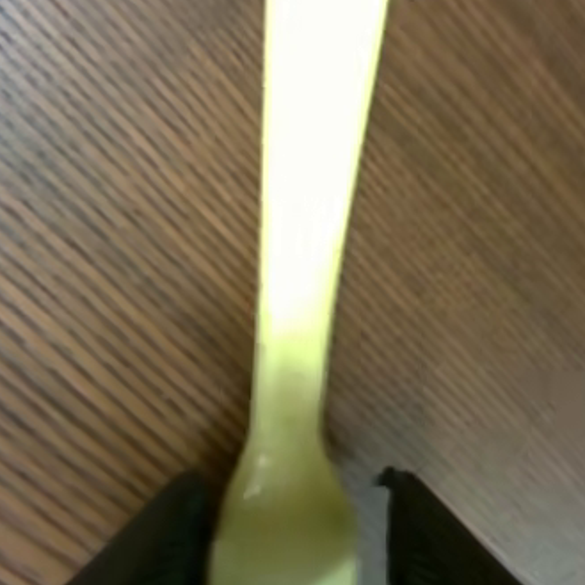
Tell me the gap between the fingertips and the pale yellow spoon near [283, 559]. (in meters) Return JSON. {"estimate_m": 0.012}
